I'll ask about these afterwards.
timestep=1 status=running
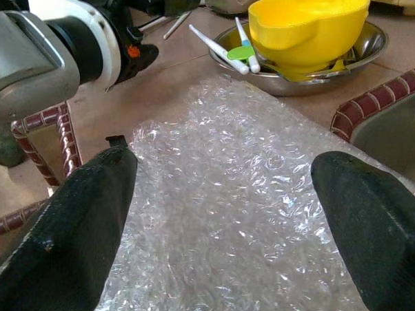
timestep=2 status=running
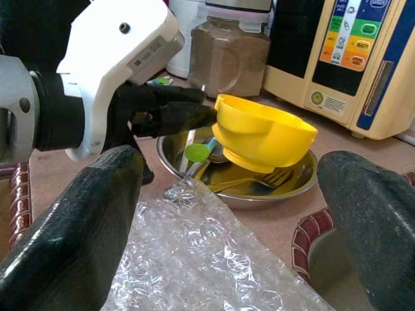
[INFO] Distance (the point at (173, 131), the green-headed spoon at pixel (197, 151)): 7.4 cm
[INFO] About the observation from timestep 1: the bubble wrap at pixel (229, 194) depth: 12.6 cm
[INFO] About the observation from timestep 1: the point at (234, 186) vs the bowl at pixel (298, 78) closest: the point at (234, 186)
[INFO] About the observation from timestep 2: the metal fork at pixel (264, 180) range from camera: 27.3 cm
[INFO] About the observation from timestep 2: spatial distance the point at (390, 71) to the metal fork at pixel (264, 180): 20.5 cm
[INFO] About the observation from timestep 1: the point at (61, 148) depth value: 24.9 cm
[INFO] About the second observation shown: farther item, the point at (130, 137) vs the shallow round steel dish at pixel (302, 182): the shallow round steel dish at pixel (302, 182)
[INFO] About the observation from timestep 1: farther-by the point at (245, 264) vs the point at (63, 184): 3.4 cm
